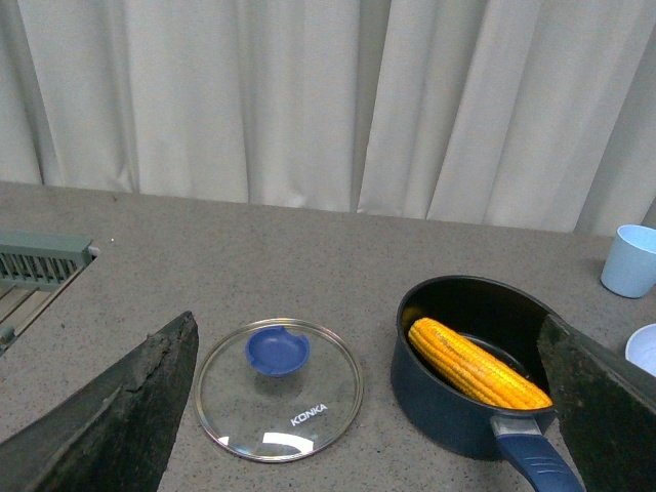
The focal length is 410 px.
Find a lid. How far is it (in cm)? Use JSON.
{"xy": [279, 390], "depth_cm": 41.2}
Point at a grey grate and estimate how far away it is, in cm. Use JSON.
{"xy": [36, 260], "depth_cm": 61.3}
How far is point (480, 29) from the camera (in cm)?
55.3
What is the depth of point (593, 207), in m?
0.724
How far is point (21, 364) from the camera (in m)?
0.422
